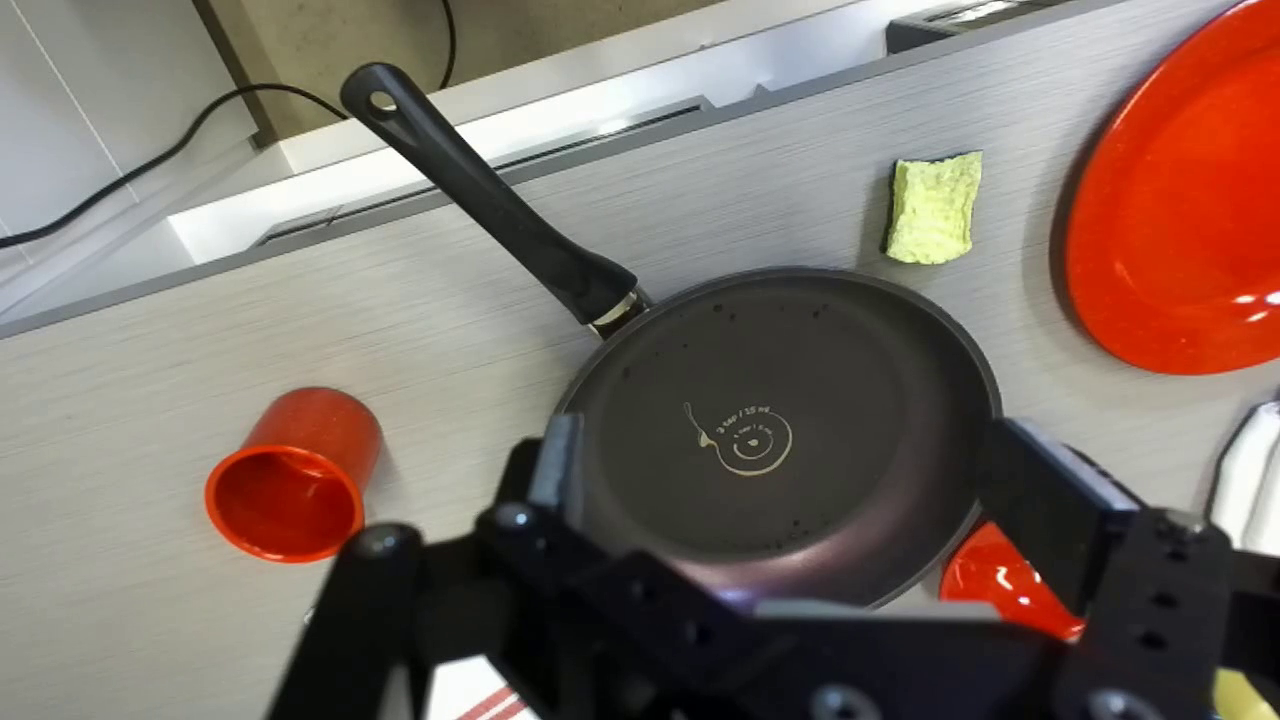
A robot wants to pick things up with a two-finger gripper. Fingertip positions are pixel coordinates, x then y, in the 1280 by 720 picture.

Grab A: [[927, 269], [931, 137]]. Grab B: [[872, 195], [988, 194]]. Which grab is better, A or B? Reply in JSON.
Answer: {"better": "B", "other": "blocked"}

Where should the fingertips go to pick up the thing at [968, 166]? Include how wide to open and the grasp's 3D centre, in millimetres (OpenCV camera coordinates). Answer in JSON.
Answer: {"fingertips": [[863, 201], [994, 210]], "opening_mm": 85, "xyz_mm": [182, -97, 459]}

